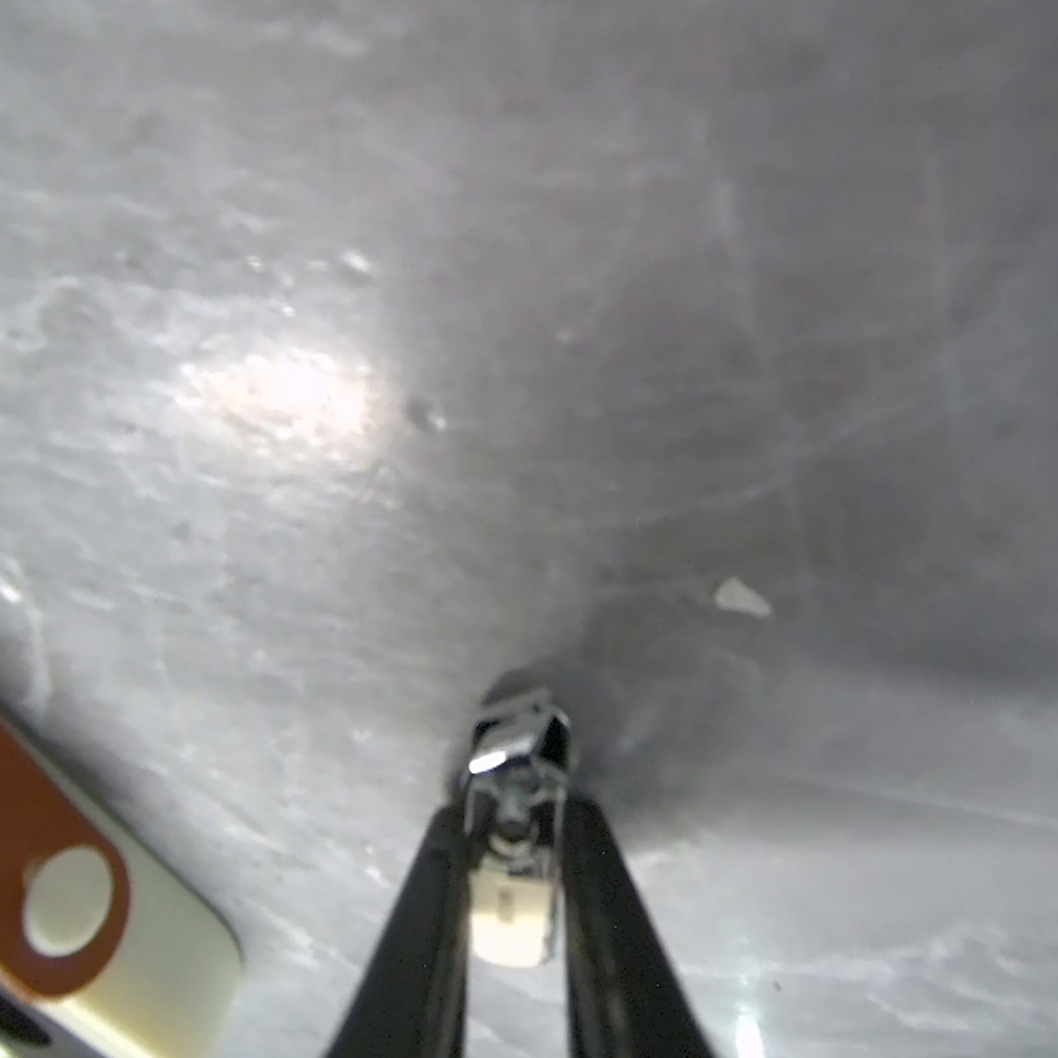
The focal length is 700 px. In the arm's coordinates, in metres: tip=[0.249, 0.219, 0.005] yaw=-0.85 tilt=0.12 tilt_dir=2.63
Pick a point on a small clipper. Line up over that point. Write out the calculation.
Small clipper: at (508, 747)
Where the gripper would land: (483, 852)
Error right in the image ≈ 0.004 m
Error up in the image ≈ 0.022 m
Image right, in the arm's axes = (cos(yaw), sin(yaw)) = (cos(-0.85), sin(-0.85)) = (0.660, -0.751)
Image up, in the arm's axes = (-sin(yaw), cos(yaw)) = (0.751, 0.660)
Move = error right * image right + error up * image up = 0.004 * (0.660, -0.751) + 0.022 * (0.751, 0.660) = (0.019, 0.012) m
Goal = tip + move = (0.249, 0.219) + (0.019, 0.012) = (0.268, 0.231) m
Length of the move = sqrt(0.019^2 + 0.012^2) = 0.022 m
Lined up to begin with (within 0.02 m)? 0.022 >= 0.02, so no
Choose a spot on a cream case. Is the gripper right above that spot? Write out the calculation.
Cream case: at (177, 954)
Where the gripper would land: (483, 852)
Error right in the image ≈ -0.046 m
Error up in the image ≈ -0.024 m
Image right, in the arm's axes = (cos(yaw), sin(yaw)) = (cos(-0.85), sin(-0.85)) = (0.660, -0.751)
Image up, in the arm's axes = (-sin(yaw), cos(yaw)) = (0.751, 0.660)
Move = error right * image right + error up * image up = -0.046 * (0.660, -0.751) + (-0.024) * (0.751, 0.660) = (-0.048, 0.019) m
Goal = tip + move = (0.249, 0.219) + (-0.048, 0.019) = (0.201, 0.238) m
Length of the move = sqrt((-0.048)^2 + 0.019^2) = 0.052 m
Lined up (within 0.02 m)? 0.052 >= 0.02, so no
